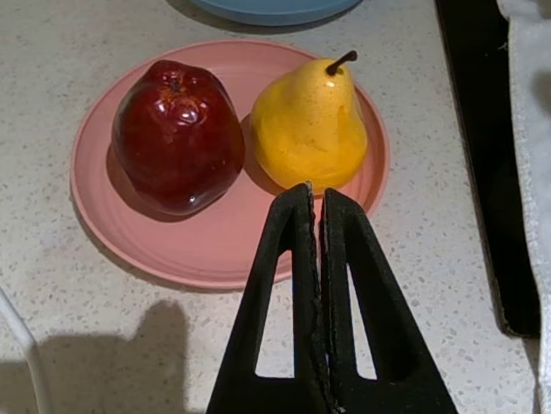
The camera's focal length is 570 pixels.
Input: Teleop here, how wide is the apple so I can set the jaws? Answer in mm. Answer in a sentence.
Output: The apple has a width of 70 millimetres.
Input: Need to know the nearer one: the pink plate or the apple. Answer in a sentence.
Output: Of the pink plate and the apple, nearest the camera position is the apple.
